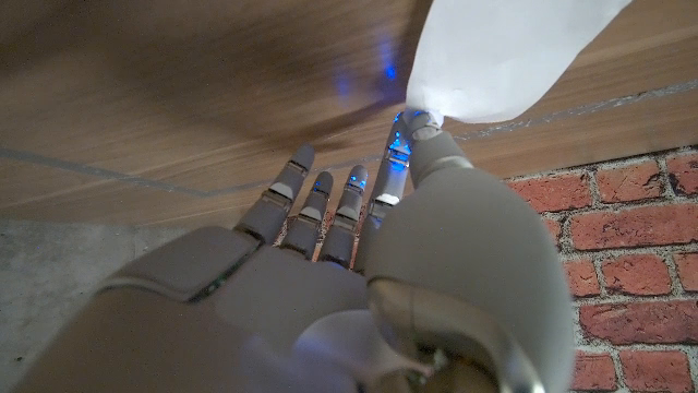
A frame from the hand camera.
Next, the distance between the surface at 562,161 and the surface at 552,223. 0.108 meters
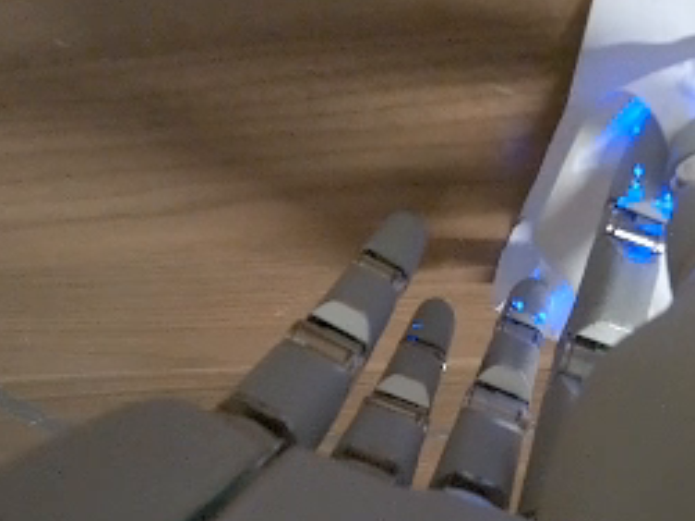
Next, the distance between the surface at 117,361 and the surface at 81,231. 0.097 meters
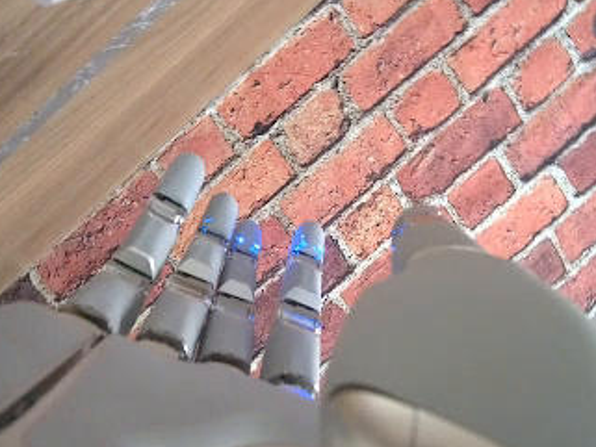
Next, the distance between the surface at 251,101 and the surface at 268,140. 0.049 meters
